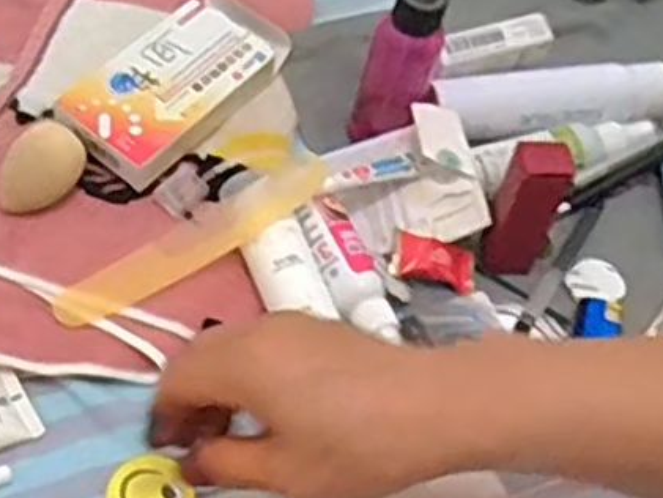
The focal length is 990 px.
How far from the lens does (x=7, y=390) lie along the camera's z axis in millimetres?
496

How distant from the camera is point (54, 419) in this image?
19.55 inches

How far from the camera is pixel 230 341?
39.5cm

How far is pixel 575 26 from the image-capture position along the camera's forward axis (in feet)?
2.264

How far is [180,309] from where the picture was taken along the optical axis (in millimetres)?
516

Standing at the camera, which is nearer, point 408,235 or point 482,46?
point 408,235

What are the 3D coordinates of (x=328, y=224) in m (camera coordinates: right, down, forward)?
(-0.002, -0.013, 0.551)

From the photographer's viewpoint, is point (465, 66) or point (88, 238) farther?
point (465, 66)

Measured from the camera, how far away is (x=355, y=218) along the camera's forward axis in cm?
58.1

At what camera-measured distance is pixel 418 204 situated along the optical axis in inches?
22.66

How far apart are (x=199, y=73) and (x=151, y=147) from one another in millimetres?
58

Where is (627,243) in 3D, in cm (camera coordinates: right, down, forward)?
(16.7, -0.3, 59.3)

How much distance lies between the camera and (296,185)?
1.857 feet

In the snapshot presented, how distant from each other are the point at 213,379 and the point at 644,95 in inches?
14.36

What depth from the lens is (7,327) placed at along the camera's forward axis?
51.3 cm

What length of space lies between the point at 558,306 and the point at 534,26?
0.181m

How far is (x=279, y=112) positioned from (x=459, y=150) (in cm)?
11.3

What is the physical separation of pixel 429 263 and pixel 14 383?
23.3cm

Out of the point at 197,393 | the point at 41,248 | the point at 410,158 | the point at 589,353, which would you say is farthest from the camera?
the point at 410,158

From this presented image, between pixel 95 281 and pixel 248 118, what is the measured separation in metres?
0.148

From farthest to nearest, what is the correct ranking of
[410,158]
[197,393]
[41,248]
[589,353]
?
1. [410,158]
2. [41,248]
3. [197,393]
4. [589,353]

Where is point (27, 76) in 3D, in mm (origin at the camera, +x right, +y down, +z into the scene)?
(-190, -109, 606)

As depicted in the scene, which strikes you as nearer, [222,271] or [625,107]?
[222,271]
